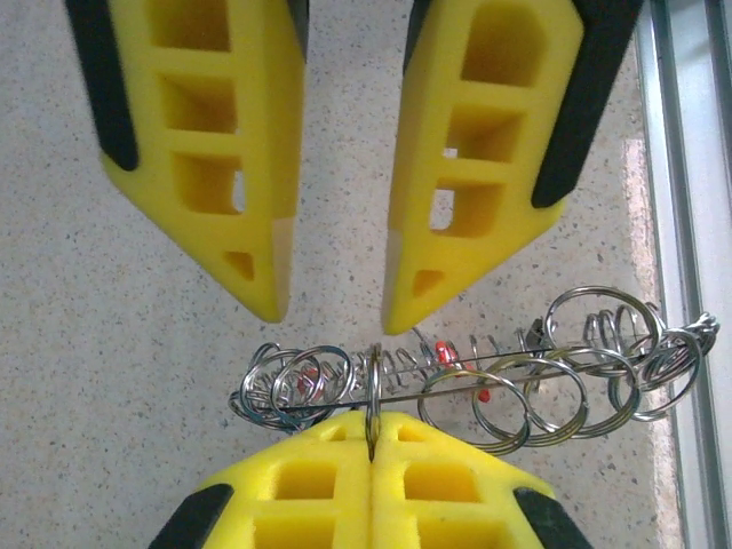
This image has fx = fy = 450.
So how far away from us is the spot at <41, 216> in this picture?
About 395 millimeters.
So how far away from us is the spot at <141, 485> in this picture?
About 323 millimeters.
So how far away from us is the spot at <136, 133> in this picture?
About 65 millimeters.
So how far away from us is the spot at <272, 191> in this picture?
About 71 millimeters.
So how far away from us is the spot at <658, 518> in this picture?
About 239 millimeters.
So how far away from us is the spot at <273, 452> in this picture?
About 72 millimeters.
